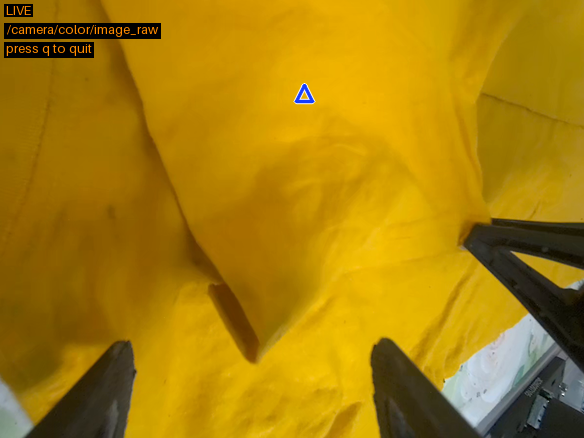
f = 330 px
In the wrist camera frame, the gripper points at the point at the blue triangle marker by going up.
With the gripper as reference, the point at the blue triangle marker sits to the right.
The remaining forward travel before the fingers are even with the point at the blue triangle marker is 2.6 inches.
